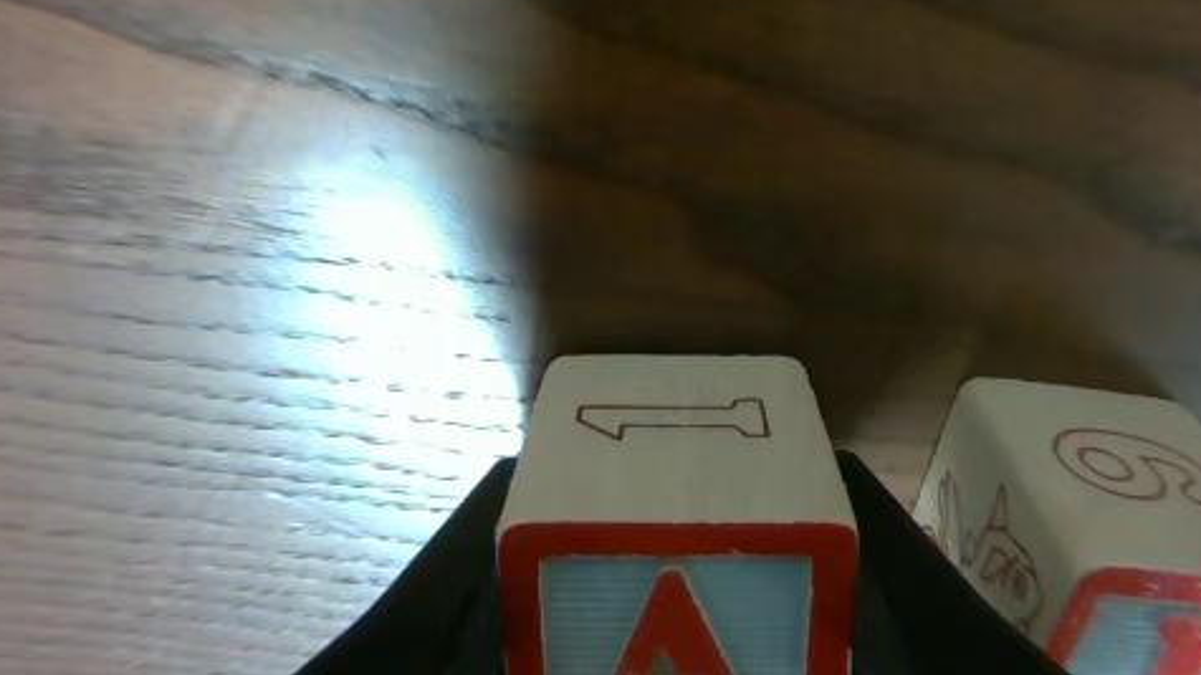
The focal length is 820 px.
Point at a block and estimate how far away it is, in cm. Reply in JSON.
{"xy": [676, 524], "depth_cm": 6.8}
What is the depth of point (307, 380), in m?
0.098
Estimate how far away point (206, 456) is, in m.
0.102
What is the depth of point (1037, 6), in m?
0.083
